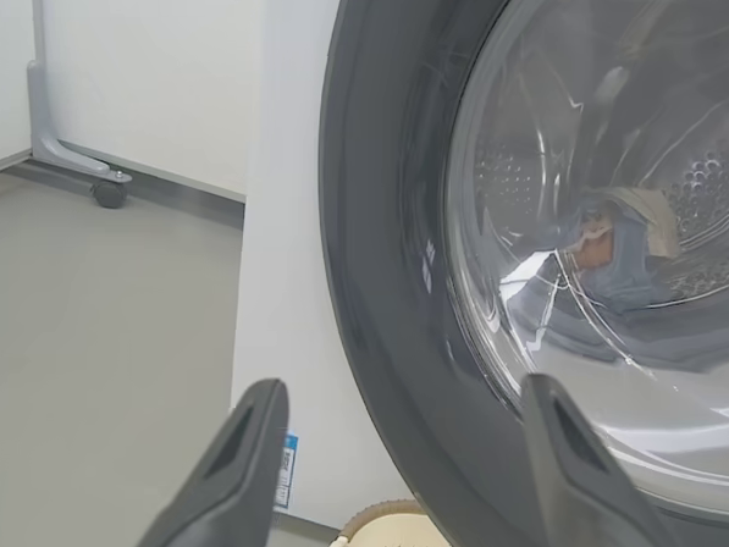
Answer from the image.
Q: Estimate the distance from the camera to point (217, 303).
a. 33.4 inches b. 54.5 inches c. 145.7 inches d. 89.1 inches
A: a
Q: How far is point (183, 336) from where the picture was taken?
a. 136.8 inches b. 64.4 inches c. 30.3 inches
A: c
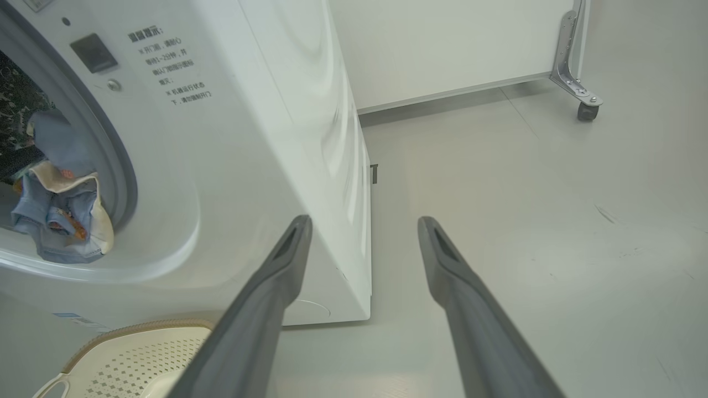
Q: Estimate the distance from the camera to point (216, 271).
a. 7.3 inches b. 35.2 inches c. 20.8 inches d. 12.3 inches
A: d
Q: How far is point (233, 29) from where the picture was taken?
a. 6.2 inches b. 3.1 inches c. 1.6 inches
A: a
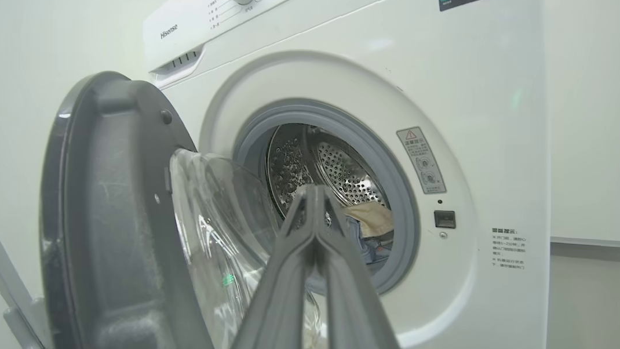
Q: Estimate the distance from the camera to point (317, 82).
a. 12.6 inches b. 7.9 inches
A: a
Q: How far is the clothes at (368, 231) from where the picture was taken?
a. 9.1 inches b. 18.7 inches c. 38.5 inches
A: b
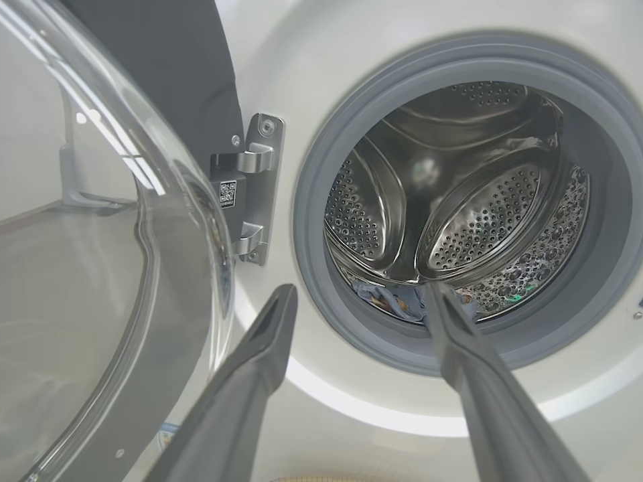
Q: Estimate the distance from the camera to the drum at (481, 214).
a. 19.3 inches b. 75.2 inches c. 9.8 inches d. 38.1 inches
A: a
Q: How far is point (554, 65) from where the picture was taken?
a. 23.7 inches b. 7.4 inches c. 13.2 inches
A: b
